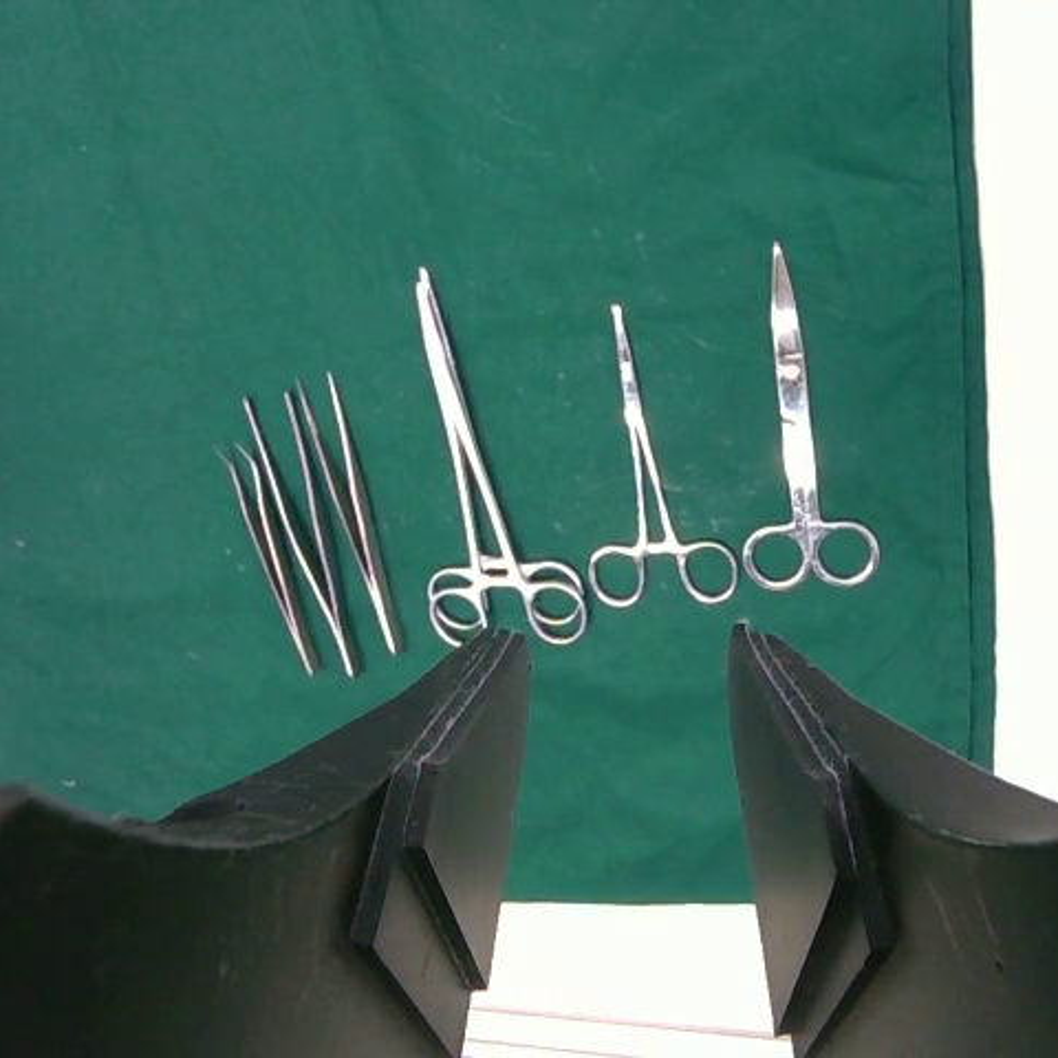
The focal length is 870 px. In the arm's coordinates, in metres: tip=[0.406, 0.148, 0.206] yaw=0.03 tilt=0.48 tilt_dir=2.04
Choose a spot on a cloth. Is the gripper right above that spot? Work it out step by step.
Cloth: at (195, 197)
Where the gripper would land: (731, 359)
Offset right in the image ≈ -0.214 m
Offset up in the image ≈ 0.051 m
Image right, in the arm's axes = (cos(yaw), sin(yaw)) = (cos(0.03), sin(0.03)) = (1.000, 0.030)
Image up, in the arm's axes = (-sin(yaw), cos(yaw)) = (-0.030, 1.000)
Move = offset right × image right + offset up × image up = -0.214 × (1.000, 0.030) + 0.051 × (-0.030, 1.000) = (-0.216, 0.045) m
Goal = tip + move = (0.406, 0.148) + (-0.216, 0.045) = (0.190, 0.193) m
Distance to move = √((-0.216)² + 0.045²) = 0.221 m
Lined up (within 0.02 m)? 0.221 ≥ 0.02, so no
